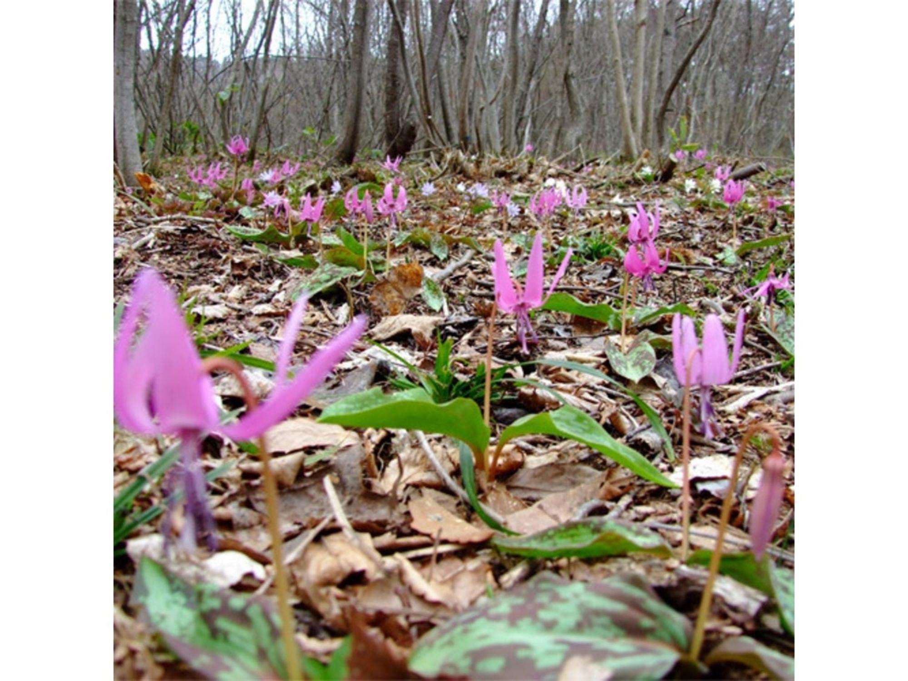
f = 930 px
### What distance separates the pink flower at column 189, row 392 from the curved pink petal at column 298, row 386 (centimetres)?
3.1 cm

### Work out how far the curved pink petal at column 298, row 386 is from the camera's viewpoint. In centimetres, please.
26.0 cm

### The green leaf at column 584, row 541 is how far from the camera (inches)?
15.0 in

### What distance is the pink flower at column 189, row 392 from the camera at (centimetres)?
26.1 cm

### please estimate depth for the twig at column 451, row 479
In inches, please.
19.6 in

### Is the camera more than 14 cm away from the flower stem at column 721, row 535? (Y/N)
Y

